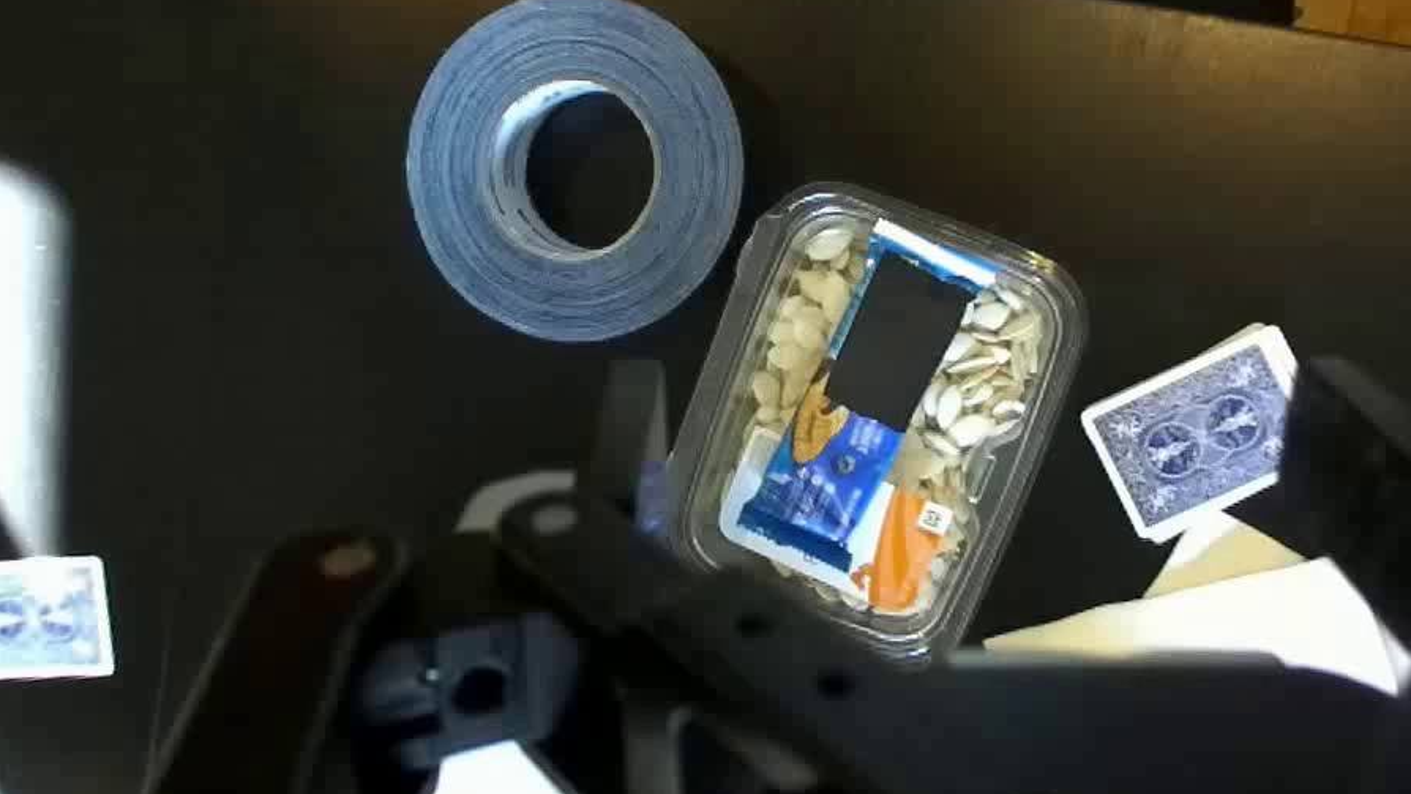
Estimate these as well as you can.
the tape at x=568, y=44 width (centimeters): 15.4
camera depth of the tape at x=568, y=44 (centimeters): 51.3
